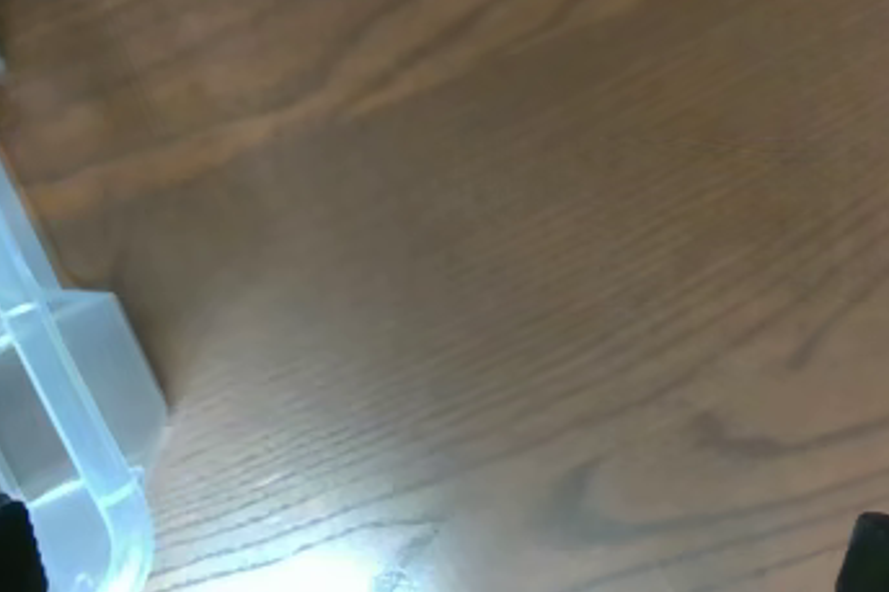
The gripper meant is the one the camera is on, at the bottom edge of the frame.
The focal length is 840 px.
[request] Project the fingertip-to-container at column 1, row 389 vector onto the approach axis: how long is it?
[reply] 0.219 m
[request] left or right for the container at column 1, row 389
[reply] left
